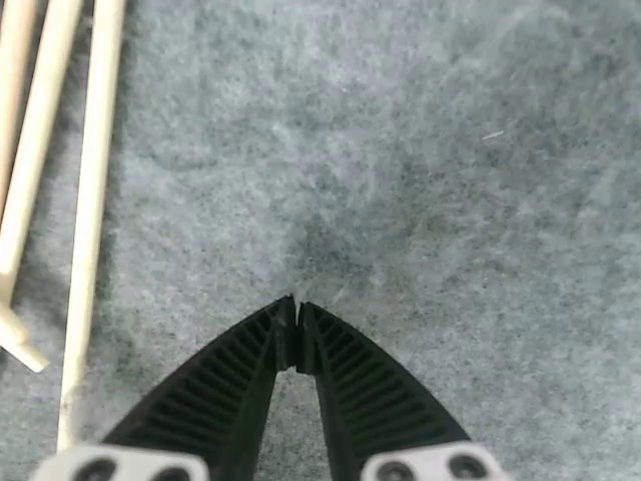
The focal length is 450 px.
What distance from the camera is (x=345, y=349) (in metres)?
0.105

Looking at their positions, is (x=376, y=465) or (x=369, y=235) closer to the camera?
(x=376, y=465)

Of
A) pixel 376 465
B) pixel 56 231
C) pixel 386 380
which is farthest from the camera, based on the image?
pixel 56 231

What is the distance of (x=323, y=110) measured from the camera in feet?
0.364

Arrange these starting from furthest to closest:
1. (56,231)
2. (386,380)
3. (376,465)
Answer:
(56,231), (386,380), (376,465)

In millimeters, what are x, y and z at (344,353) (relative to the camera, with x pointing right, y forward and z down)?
(3, 104, 26)

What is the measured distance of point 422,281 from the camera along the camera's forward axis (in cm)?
12.7

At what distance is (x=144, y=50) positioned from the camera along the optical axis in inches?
4.19

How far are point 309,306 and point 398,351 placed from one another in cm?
3.2

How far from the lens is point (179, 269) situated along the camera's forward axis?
0.409 ft

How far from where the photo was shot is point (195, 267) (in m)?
0.125

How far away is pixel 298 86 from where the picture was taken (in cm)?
10.9

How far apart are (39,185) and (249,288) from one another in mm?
60

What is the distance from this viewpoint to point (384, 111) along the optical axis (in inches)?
4.38

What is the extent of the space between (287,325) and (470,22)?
0.278 ft

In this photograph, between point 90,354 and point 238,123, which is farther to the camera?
point 90,354

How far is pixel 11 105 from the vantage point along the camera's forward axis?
10.5cm

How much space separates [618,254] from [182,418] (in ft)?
0.386

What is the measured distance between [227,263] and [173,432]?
5.2cm

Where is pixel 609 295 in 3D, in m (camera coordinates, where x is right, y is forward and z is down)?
(0.079, 0.129, 0.015)

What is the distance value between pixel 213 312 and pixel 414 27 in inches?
3.58

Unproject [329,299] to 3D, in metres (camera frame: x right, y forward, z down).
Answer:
(0.000, 0.128, 0.017)
